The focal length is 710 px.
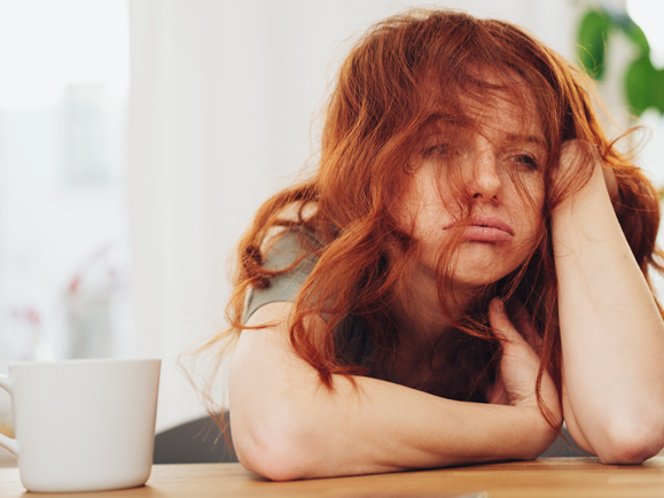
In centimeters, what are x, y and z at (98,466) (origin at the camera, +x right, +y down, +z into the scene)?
(-17, 16, 54)

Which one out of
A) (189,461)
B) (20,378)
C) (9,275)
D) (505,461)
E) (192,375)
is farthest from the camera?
(9,275)

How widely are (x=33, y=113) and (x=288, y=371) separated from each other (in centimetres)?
205

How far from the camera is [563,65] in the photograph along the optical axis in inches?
33.3

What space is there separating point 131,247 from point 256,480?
1.57 metres

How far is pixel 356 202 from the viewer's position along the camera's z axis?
770 millimetres

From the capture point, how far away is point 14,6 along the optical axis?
2384 mm

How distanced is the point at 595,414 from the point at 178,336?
1.49 meters

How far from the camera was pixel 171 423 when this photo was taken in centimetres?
190

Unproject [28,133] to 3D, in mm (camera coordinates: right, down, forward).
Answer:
(-984, -374, 2357)

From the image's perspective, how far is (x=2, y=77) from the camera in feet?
7.75

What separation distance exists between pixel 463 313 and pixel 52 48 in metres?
2.02

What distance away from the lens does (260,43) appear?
6.70 ft

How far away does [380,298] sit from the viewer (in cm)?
83

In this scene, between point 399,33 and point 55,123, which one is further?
point 55,123

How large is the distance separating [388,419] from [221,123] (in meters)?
1.56

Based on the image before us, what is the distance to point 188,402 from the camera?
1936 mm

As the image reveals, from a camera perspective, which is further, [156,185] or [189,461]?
[156,185]

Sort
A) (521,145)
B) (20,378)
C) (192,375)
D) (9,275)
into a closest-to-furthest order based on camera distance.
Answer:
(20,378), (521,145), (192,375), (9,275)

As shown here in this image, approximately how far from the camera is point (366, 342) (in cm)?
90

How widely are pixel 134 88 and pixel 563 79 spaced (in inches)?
60.8

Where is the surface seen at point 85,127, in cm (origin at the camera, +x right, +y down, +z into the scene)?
(-80, -40, 237)

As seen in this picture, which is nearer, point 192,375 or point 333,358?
point 333,358
